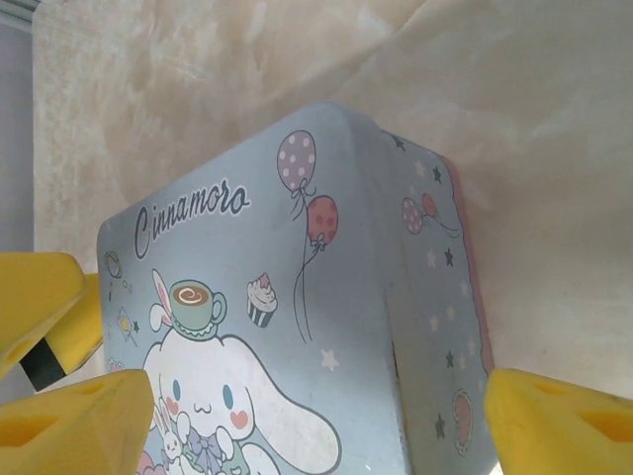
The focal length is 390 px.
### how far away is the point at (251,330) from the point at (48,60)
1. 185 cm
2. 34 cm
3. 60 cm
4. 105 cm
3

### how far away is the lid at (287,297) from the point at (512,265)
1. 22 cm
2. 9 cm
3. 14 cm
2

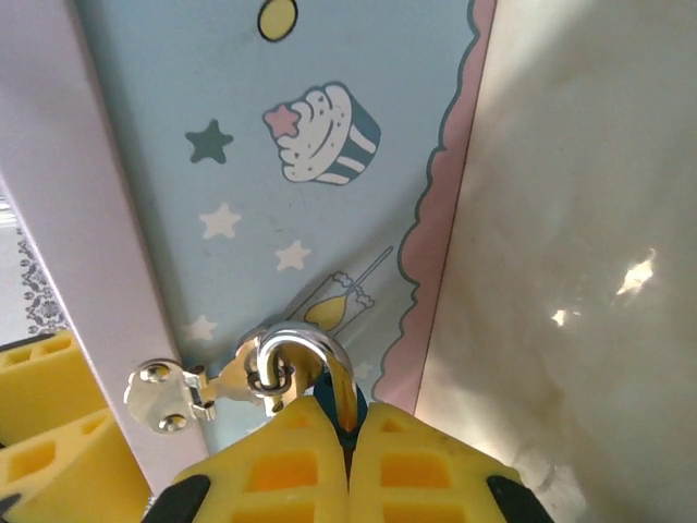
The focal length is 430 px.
### how far away is the hasp at (174,394) from the point at (508,423)
1. 7 cm
2. 14 cm
3. 3 cm
4. 2 cm
1

### how far away is the point at (160,460) from the pale blue cartoon tin box at (272,163)
1. 4 cm
2. 7 cm
3. 15 cm
2

